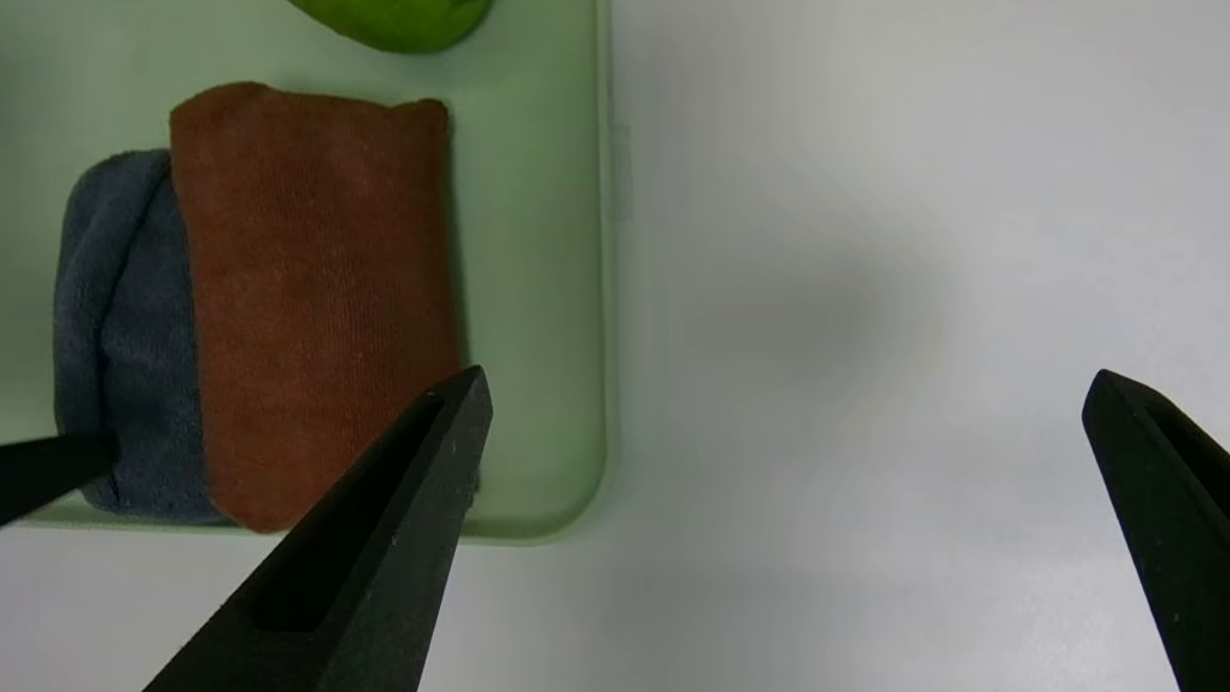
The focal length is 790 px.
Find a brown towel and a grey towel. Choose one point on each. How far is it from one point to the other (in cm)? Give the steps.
Brown towel: pixel (310, 174), depth ~ 23.4 cm
Grey towel: pixel (128, 397), depth ~ 26.1 cm
Difference in the image plane ~ 10.0 cm
Depth difference = 26.1 - 23.4 = 2.7 cm
Distance = sqrt(difference in the image plane**2 + depth difference**2) = sqrt(10.0**2 + 2.7**2) = 10.4 cm
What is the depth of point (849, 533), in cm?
26.0
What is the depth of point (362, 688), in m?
0.082
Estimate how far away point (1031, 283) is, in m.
0.248
